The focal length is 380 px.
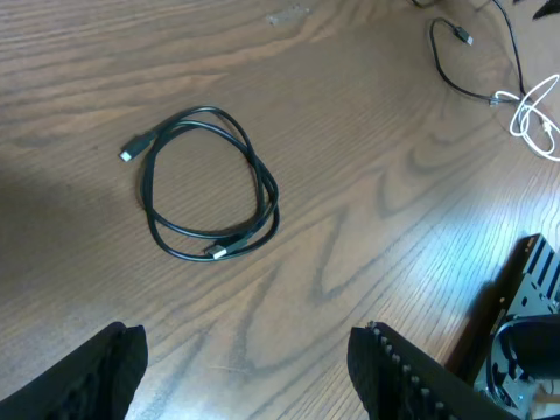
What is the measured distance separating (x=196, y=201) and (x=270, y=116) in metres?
0.132

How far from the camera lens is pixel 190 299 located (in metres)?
0.284

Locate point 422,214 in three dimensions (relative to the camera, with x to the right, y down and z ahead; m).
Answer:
(0.169, 0.005, 0.467)

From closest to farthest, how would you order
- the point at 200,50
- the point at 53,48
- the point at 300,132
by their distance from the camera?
1. the point at 53,48
2. the point at 200,50
3. the point at 300,132

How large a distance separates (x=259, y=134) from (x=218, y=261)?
139 millimetres

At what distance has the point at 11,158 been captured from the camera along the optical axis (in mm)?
249

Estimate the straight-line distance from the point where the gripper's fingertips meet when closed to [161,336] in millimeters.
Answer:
194

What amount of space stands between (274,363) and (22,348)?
179 millimetres

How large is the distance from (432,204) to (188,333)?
13.51 inches

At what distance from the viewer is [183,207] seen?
30.7cm

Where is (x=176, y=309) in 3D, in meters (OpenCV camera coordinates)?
(-0.077, 0.074, 0.276)

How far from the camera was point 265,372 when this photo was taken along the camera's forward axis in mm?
296

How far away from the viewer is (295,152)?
1.291 feet

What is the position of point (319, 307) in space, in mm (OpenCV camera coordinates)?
(34, 87, 343)

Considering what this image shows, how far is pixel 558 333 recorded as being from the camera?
1.288ft

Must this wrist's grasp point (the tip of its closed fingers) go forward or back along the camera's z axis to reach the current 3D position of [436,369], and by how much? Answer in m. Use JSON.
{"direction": "back", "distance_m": 0.022}

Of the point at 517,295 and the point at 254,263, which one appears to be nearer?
the point at 254,263

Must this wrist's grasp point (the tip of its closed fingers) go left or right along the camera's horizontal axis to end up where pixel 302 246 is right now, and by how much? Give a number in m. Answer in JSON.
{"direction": "right", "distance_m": 0.029}

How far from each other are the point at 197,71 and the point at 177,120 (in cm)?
6.7

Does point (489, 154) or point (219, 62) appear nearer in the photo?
point (219, 62)

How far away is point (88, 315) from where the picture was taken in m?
0.243

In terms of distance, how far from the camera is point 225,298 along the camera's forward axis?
0.299 metres

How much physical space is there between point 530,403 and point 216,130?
42.3 centimetres

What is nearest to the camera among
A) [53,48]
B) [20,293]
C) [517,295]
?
[20,293]

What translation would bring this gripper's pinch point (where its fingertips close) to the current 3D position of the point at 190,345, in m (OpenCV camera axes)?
(-0.057, 0.065, 0.177)

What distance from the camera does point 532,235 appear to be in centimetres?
57.0

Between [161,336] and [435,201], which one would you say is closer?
[161,336]
